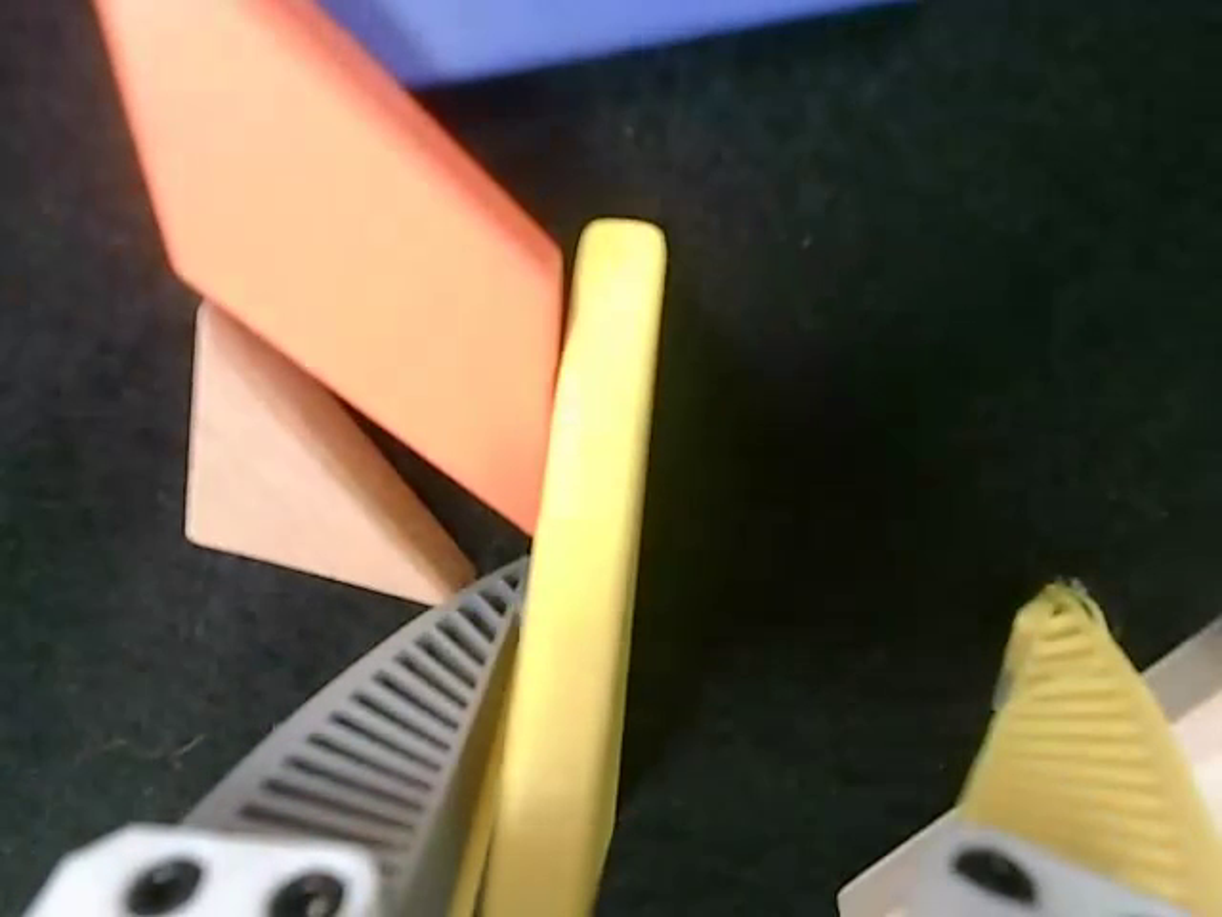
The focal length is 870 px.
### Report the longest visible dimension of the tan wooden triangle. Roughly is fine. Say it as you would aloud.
Four centimetres

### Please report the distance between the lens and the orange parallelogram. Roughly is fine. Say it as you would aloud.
Eight centimetres

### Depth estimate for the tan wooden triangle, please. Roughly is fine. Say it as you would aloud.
Ten centimetres

